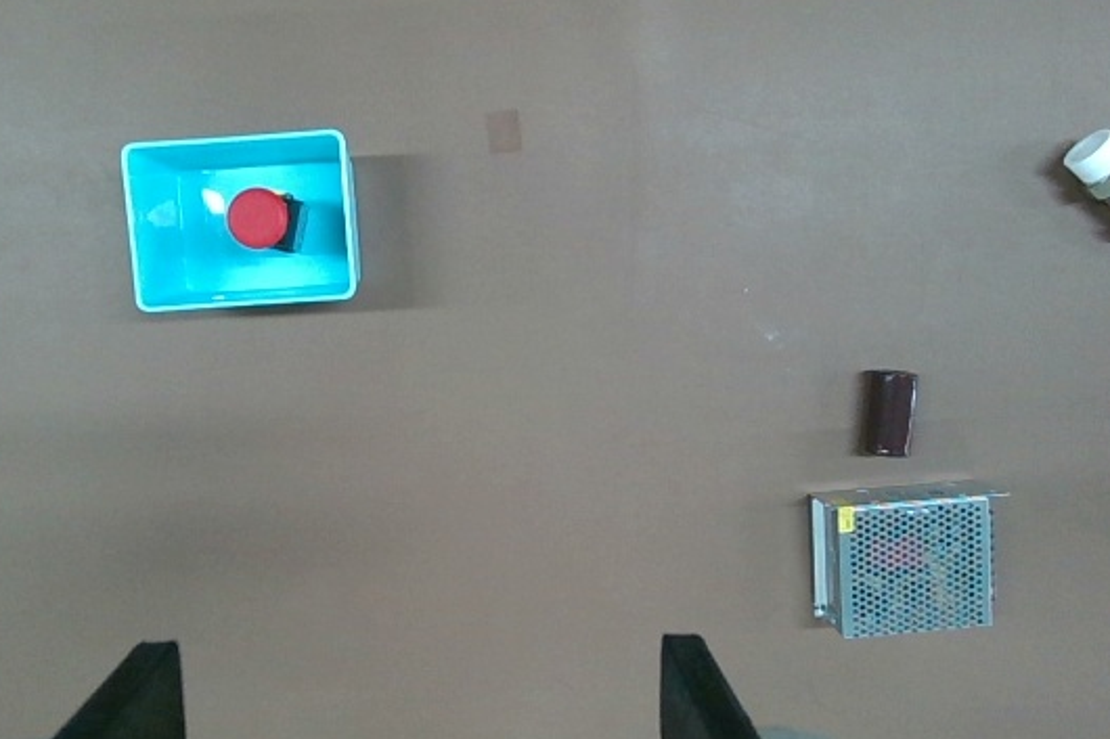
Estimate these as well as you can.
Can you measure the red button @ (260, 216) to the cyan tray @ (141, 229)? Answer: about 8.4 cm
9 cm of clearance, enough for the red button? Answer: yes
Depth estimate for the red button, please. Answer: about 51.1 cm
